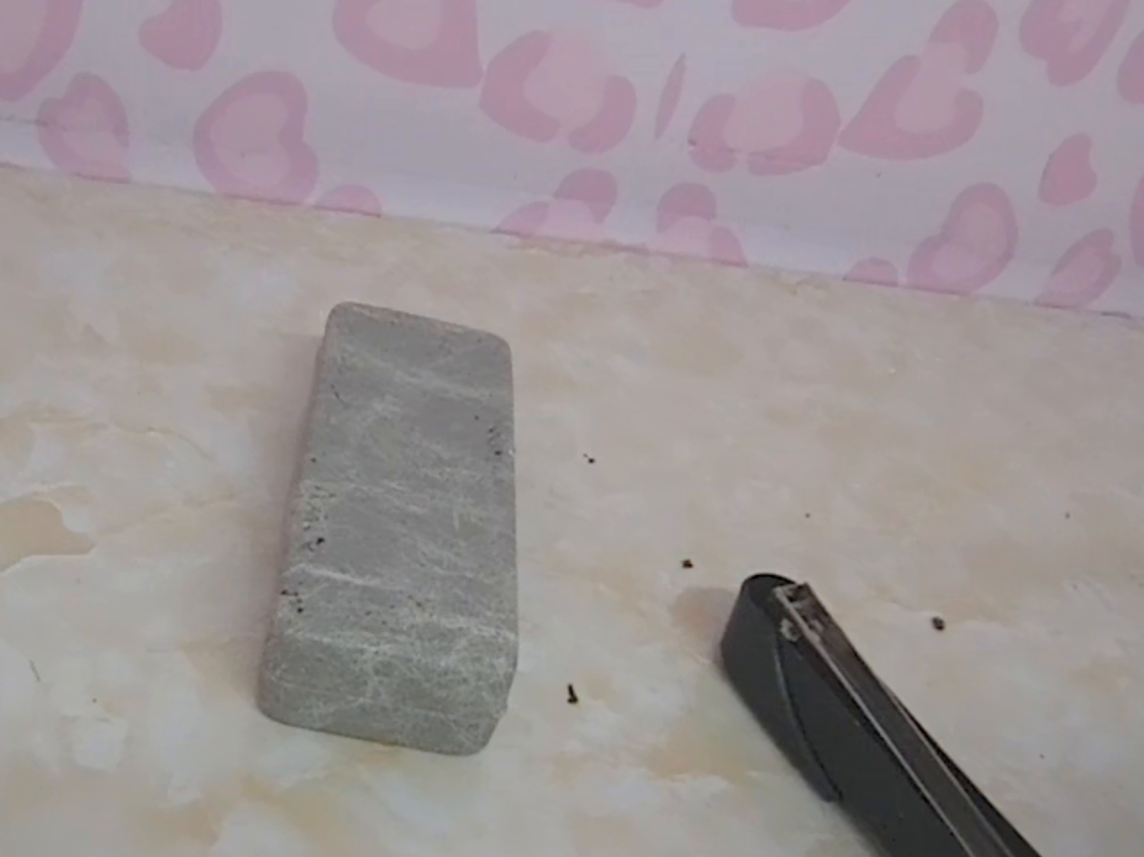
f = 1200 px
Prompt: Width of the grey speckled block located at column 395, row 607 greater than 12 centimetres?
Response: no

